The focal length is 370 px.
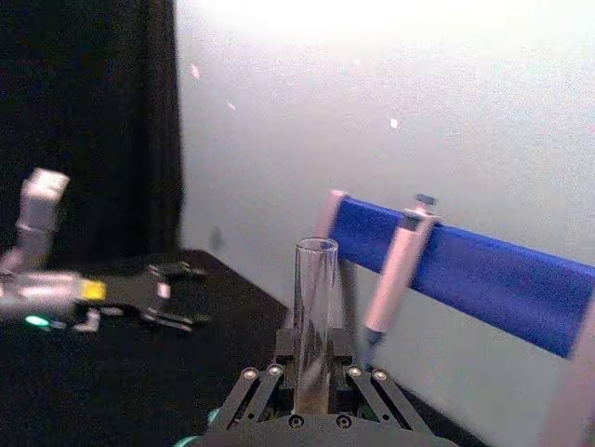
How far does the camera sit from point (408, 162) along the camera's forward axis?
481mm

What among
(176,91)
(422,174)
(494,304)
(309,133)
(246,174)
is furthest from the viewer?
(176,91)

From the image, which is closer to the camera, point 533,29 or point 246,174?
point 533,29

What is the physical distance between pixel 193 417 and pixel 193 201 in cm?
66.0

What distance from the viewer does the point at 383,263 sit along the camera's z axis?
0.381 metres

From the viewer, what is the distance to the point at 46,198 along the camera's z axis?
1.028 ft

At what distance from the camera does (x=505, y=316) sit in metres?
0.290

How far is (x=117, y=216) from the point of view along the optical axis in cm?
100.7

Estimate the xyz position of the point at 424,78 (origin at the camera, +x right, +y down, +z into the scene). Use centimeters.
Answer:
(16.0, -17.9, 45.1)

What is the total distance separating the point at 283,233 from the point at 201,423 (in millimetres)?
368

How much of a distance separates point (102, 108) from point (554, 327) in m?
1.007

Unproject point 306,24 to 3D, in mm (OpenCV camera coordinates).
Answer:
(18, -325, 595)

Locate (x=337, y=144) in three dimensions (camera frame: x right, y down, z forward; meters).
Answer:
(0.067, -0.123, 0.574)

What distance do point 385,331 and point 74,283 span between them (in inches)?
13.27

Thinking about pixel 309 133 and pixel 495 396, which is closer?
pixel 495 396

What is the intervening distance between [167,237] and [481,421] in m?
0.892

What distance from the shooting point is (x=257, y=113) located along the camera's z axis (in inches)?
28.67

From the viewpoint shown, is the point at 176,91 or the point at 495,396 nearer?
the point at 495,396

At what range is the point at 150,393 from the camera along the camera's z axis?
1.501 feet

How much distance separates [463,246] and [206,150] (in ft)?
2.360

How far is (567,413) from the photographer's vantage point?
0.249 m

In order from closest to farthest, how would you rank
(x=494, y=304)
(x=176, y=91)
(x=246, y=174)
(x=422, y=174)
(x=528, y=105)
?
1. (x=494, y=304)
2. (x=528, y=105)
3. (x=422, y=174)
4. (x=246, y=174)
5. (x=176, y=91)

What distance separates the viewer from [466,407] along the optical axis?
451 millimetres
